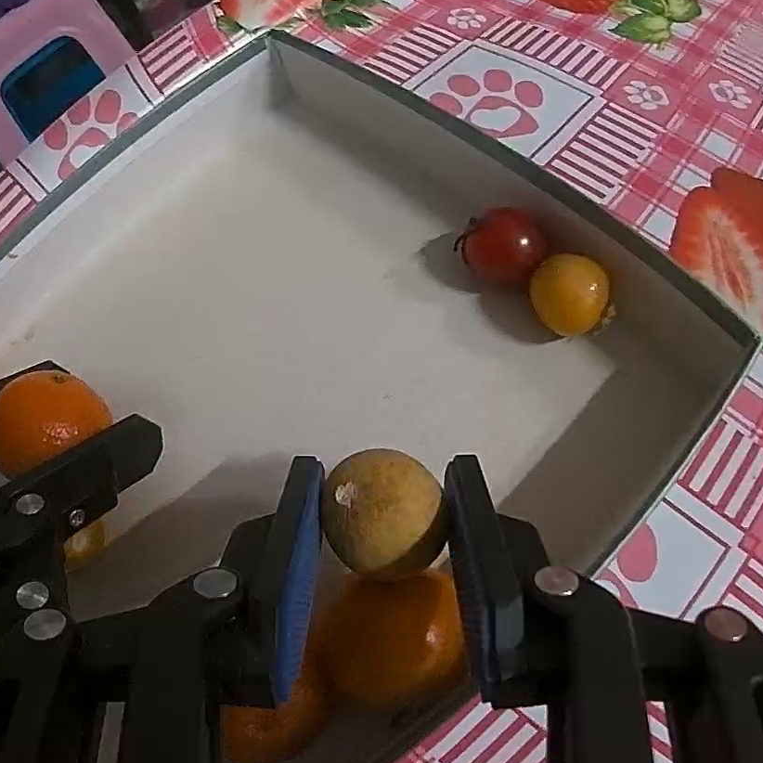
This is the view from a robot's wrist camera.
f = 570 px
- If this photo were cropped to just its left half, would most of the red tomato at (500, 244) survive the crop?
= no
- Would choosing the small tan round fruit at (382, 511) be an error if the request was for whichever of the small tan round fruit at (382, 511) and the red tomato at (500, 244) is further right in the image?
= yes
